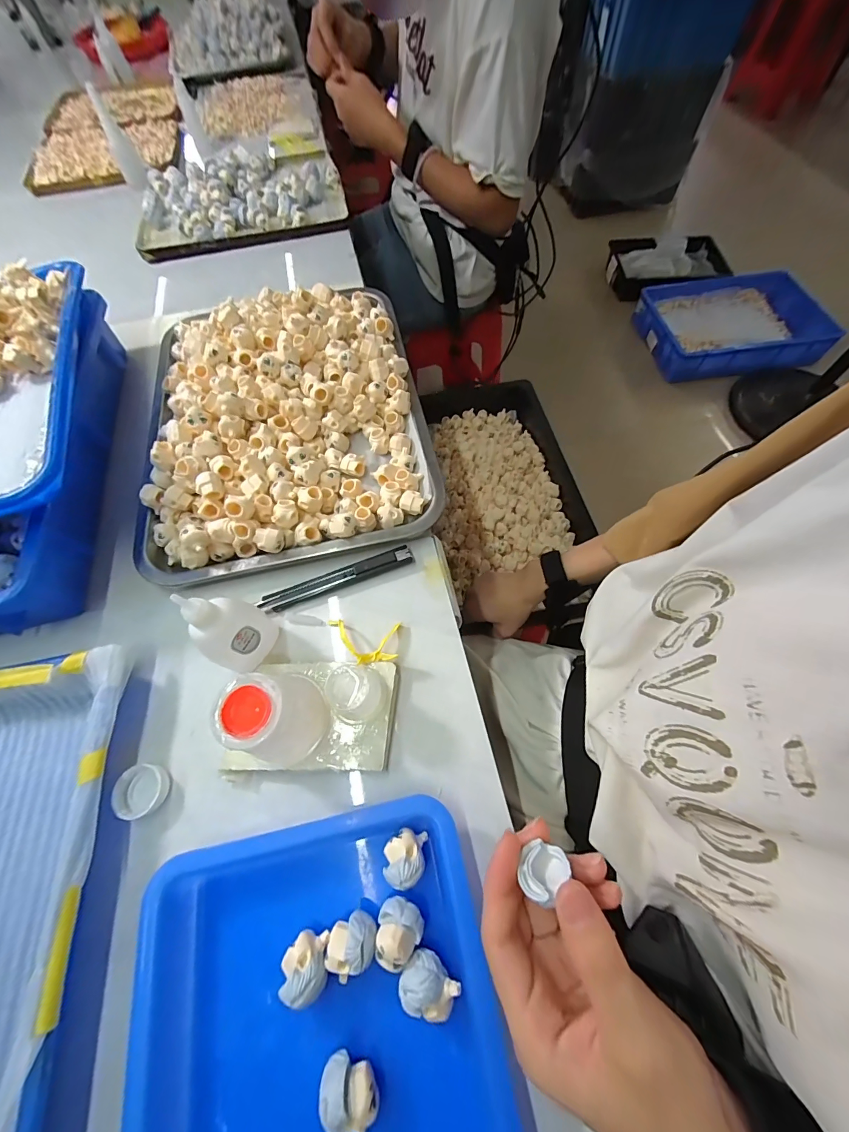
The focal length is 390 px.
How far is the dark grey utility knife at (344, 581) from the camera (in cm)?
31.2
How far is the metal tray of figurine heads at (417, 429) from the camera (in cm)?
37.0
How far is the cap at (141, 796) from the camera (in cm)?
25.1
